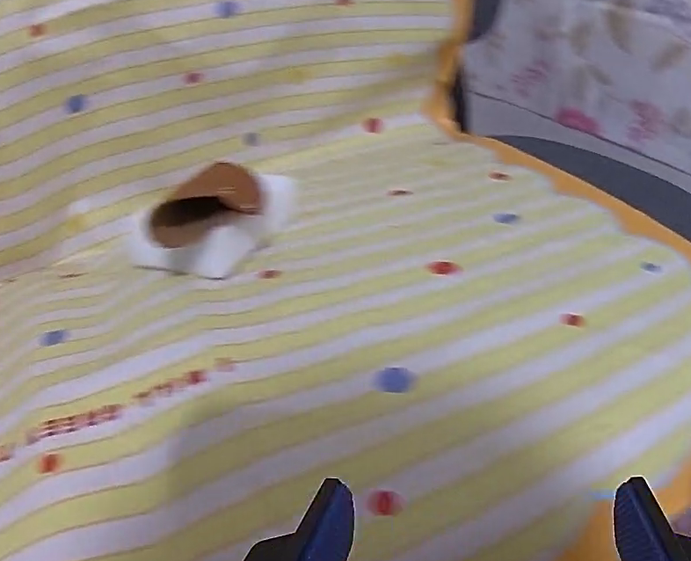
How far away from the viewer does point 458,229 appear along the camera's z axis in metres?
0.346

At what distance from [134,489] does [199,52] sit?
333mm

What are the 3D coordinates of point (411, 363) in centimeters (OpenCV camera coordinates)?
(2.9, 3.7, 23.7)

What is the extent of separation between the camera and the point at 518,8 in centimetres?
68.6

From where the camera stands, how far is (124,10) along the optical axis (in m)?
0.353

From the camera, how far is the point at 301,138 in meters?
0.487

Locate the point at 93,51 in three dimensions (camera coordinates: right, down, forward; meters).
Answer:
(-0.199, -0.175, 0.357)

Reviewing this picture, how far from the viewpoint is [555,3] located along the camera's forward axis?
0.634 meters

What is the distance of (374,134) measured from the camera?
519 millimetres

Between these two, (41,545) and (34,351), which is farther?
(34,351)

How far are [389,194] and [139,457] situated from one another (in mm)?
269

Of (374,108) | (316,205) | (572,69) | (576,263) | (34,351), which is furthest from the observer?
(572,69)

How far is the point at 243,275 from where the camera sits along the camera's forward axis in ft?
1.014

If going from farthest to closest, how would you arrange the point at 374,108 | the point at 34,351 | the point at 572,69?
the point at 572,69
the point at 374,108
the point at 34,351

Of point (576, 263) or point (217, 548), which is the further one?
point (576, 263)

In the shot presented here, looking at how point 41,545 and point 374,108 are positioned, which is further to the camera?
point 374,108

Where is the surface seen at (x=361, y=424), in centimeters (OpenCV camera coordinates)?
(0.5, 5.6, 20.9)

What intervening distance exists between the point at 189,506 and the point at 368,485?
0.068 m

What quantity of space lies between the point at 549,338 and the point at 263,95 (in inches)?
12.78

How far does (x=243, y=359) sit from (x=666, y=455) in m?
0.194

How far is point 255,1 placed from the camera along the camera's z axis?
40.2 centimetres

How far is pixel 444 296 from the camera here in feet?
0.924

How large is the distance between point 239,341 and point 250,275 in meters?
0.064
